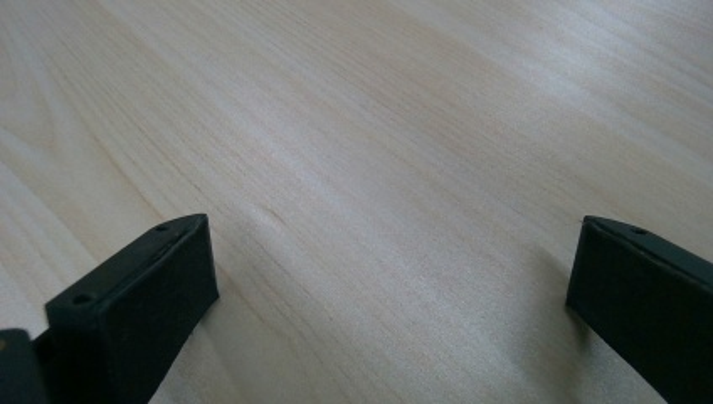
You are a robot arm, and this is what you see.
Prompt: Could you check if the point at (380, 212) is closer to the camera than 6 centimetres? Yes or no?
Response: no

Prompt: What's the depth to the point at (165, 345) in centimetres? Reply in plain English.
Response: From the viewpoint of this photo, the point at (165, 345) is 7 centimetres away.

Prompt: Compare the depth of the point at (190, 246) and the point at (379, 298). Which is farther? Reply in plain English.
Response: Between the point at (190, 246) and the point at (379, 298), the more distant from the lens is the point at (379, 298).

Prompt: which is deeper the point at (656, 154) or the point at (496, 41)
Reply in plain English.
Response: Of the two, the point at (656, 154) and the point at (496, 41), the farther is the point at (496, 41).

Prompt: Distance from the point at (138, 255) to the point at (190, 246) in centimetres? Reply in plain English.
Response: The 3D distance between the point at (190, 246) and the point at (138, 255) comes to 1 centimetre.

